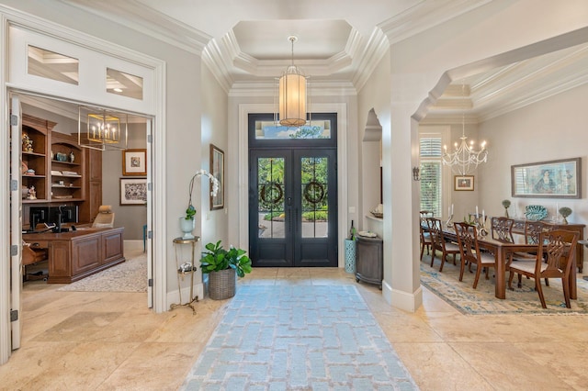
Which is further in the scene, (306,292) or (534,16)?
(306,292)

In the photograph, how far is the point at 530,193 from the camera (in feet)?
18.7

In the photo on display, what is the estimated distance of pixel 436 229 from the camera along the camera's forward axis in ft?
17.4

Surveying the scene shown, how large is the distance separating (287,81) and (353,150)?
1.96 meters

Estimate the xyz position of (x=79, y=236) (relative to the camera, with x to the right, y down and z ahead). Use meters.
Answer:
(-3.54, 0.67, 4.62)

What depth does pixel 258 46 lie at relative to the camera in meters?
4.29

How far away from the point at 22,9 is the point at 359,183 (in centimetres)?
464

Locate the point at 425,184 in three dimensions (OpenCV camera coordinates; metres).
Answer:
(3.36, -0.27, 7.15)

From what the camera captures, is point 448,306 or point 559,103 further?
point 559,103

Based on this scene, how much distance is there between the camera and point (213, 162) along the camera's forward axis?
4.26 meters

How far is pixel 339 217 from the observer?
5172 mm

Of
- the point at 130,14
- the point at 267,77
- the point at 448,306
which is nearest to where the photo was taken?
the point at 130,14

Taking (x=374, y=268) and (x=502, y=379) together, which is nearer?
(x=502, y=379)

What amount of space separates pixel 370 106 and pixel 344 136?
0.92m

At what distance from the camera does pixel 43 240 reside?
4.42m

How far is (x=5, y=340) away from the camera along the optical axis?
7.89 feet

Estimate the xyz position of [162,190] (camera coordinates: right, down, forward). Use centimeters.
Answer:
(-156, -6, 332)

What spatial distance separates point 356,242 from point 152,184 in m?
3.01

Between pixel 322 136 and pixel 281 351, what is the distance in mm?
3746

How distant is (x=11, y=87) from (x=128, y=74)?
1010 millimetres

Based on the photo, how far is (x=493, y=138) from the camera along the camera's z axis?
665cm

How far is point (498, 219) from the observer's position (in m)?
5.73

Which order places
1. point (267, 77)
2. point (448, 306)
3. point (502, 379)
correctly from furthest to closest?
point (267, 77) > point (448, 306) > point (502, 379)
